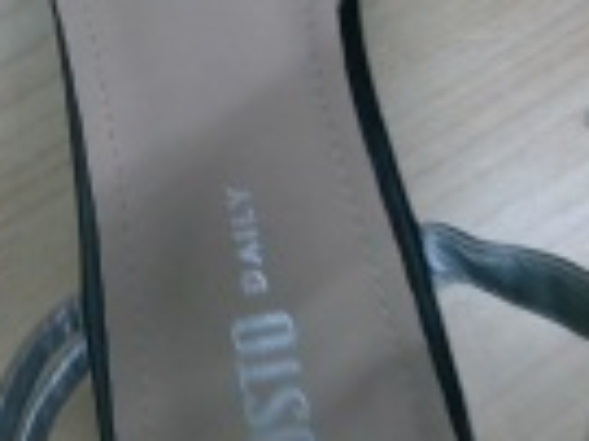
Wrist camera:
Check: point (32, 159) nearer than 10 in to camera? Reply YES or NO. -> YES.
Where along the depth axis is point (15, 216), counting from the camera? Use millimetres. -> 178 mm.
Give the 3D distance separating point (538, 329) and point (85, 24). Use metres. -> 0.112 m.
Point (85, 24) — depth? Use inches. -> 5.5 in.
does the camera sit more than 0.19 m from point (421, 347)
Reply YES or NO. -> NO.
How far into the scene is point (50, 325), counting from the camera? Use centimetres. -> 17.9 cm.
